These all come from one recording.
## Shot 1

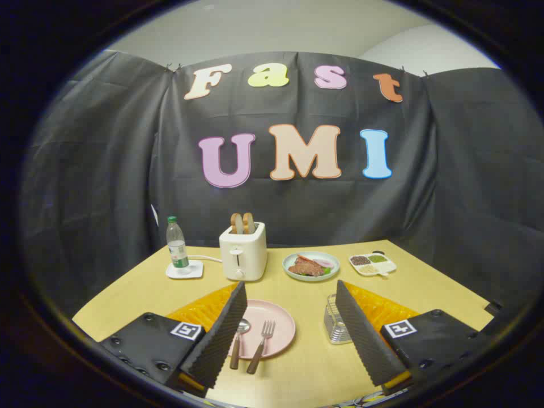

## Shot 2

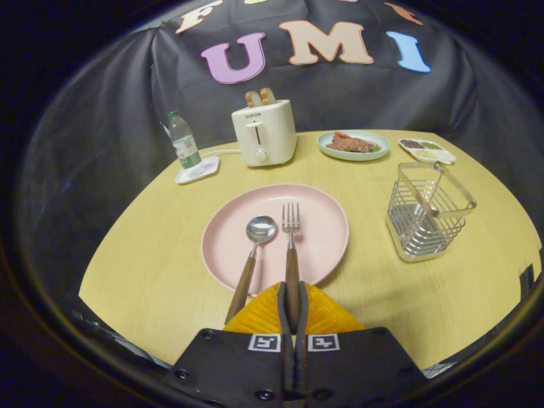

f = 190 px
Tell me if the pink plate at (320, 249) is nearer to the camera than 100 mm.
No

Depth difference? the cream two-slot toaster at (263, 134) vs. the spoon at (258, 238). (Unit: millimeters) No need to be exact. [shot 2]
129 mm

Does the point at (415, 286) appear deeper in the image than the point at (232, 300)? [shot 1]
Yes

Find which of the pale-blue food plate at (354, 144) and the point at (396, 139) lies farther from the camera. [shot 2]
The point at (396, 139)

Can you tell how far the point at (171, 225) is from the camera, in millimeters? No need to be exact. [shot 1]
552 mm

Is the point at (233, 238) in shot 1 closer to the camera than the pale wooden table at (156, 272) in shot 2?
No

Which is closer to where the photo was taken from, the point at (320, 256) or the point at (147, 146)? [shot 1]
The point at (320, 256)

